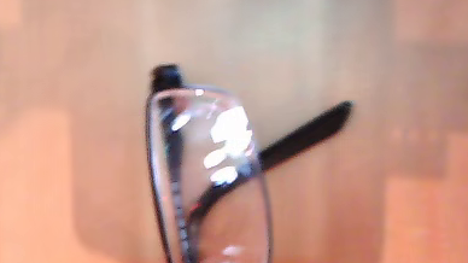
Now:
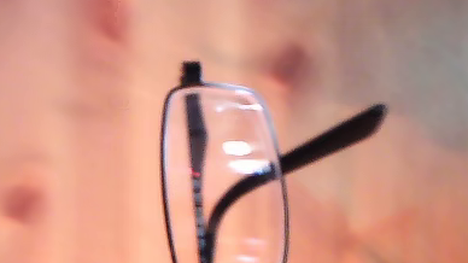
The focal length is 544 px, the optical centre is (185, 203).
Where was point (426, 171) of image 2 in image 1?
[460, 83]
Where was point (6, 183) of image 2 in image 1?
out of view
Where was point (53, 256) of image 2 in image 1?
out of view
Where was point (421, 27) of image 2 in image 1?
out of view
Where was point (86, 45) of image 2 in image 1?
out of view
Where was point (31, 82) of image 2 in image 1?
out of view
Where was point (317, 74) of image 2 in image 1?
out of view
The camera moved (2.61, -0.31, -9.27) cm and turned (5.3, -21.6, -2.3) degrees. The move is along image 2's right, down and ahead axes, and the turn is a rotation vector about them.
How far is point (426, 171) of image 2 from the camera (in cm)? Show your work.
Match in image 1: (460, 83)
Lens distortion: small
Corrected for the turn = (460, 83) rotated by (-5.3, 21.6, 2.3) degrees = (794, 123)
Shift in x = 794 - 426 = 368 px
Pixels from centre = 794 - 185 = 609 px
Depth = (focal length * move right - pixels from centre * move ahead) / shift = (544 * 2.61 - 609 * (-9.27)) / 368 = (1419.84 - (-5645.43)) / 368 = 7065.27 / 368 = 19.2 cm
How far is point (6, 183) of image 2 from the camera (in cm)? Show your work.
Match in image 1: out of view, so can't triangulate
Depth ~ 29.1 cm
